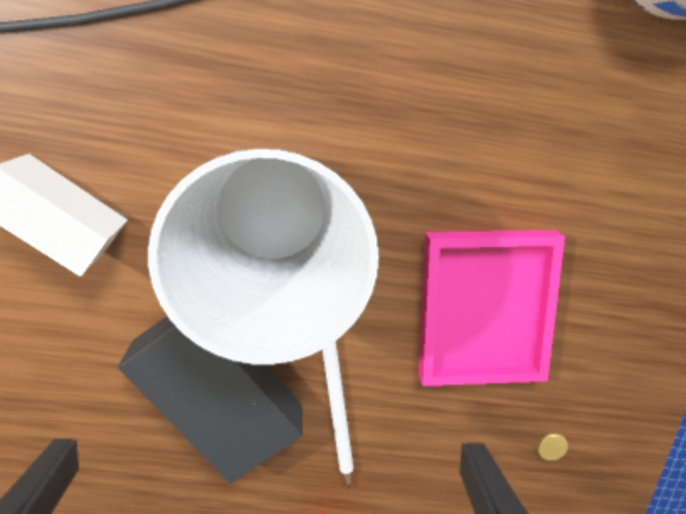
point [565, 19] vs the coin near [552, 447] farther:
The coin near [552, 447].
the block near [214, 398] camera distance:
30.1 centimetres.
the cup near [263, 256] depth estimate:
30.3 centimetres.
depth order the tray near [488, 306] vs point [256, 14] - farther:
The tray near [488, 306].
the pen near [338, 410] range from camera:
33.7 centimetres.
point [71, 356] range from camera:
31.8 centimetres.
